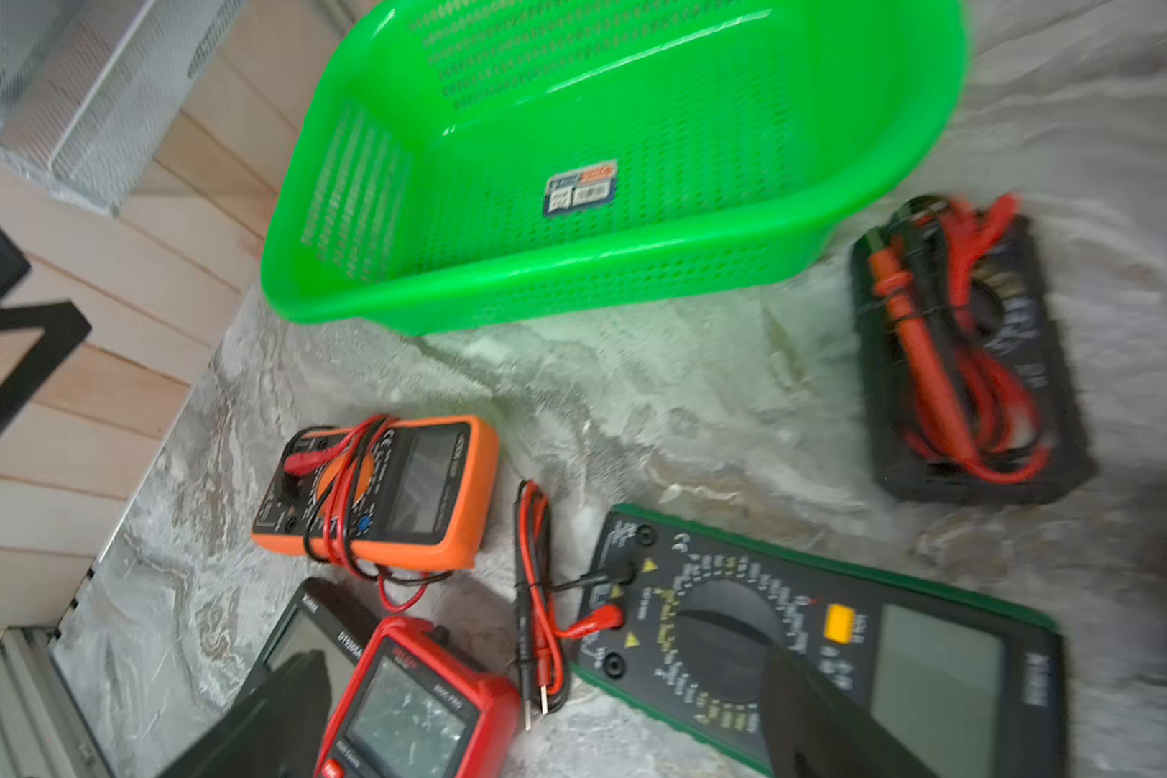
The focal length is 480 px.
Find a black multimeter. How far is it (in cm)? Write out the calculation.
Position in the image: (968, 354)
Edge pixels: (916, 198), (992, 503)
Size in pixels = √((992 - 916)² + (503 - 198)²) = 314 px
Physical size ≈ 12.1 cm
Depth = focal length · physical size / size in pixels = 480 · 12.1 / 314 = 18.5 cm
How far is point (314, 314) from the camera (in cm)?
29.2
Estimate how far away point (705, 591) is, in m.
0.213
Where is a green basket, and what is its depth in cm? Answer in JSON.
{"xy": [873, 188], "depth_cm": 17.2}
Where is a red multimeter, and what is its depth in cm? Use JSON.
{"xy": [409, 734], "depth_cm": 22.5}
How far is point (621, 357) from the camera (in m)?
0.300
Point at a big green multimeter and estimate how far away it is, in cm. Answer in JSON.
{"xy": [932, 667], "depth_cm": 17.5}
